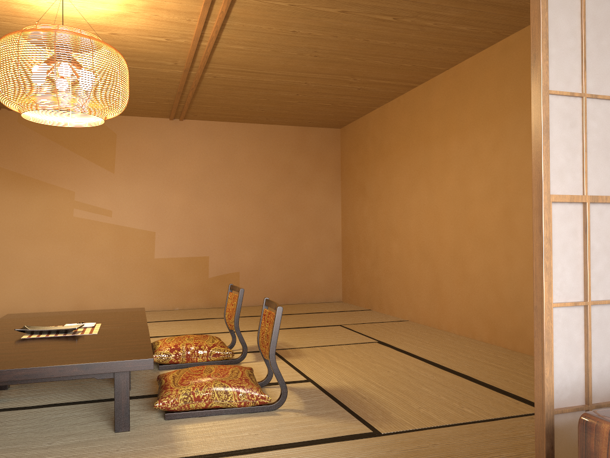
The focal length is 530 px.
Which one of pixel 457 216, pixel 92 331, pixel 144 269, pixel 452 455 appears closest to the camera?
pixel 452 455

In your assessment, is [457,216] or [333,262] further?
[333,262]

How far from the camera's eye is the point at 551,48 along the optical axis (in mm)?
2929

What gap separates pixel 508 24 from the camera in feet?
13.0

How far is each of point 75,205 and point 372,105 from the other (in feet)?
12.6

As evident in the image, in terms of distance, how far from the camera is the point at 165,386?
2.75 metres

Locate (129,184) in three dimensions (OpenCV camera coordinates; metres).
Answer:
(-2.24, -0.70, 6.74)

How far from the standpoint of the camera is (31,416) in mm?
2714

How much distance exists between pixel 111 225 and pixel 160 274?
86 cm

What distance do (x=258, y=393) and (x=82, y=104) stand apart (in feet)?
6.58

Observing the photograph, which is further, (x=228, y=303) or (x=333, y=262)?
(x=333, y=262)

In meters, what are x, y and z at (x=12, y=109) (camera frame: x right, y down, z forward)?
(-1.83, -0.82, 3.31)

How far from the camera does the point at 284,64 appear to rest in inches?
190

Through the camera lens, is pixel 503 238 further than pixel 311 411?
Yes

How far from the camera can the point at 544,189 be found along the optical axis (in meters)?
1.44

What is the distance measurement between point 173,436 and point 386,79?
13.4ft

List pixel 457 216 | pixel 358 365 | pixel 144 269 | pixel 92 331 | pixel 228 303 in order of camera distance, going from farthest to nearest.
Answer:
pixel 144 269, pixel 457 216, pixel 228 303, pixel 358 365, pixel 92 331

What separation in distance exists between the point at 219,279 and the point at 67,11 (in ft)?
13.3

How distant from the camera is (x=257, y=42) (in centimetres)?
428

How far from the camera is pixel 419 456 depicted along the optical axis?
2.16 meters

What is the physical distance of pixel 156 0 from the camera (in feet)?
11.6

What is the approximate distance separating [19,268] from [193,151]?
256cm

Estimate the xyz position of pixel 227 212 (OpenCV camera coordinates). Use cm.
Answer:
(-104, -36, 713)
